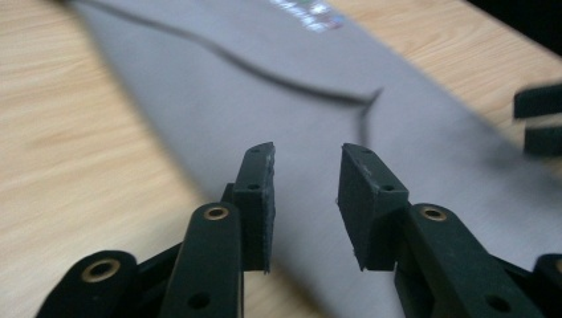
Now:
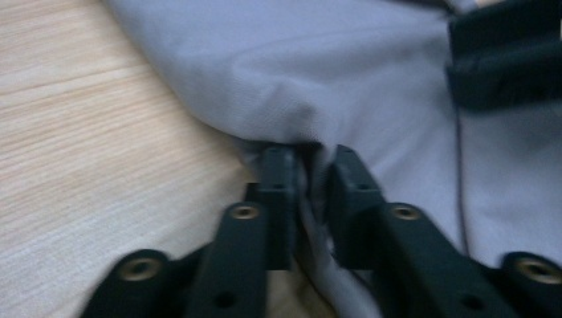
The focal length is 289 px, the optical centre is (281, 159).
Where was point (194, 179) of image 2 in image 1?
hidden
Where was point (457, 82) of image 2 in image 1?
moved
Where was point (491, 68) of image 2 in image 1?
moved
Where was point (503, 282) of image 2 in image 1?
on the gripper
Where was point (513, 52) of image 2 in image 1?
moved
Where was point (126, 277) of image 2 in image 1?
on the gripper
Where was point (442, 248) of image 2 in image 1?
on the gripper
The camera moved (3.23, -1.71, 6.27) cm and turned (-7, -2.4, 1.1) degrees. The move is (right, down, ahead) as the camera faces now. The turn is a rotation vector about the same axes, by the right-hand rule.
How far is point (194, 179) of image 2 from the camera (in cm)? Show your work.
In image 1: hidden, so can't triangulate
Depth ~ 11.2 cm
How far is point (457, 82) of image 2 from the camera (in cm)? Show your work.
In image 1: it moved, so can't triangulate
Depth ~ 11.2 cm
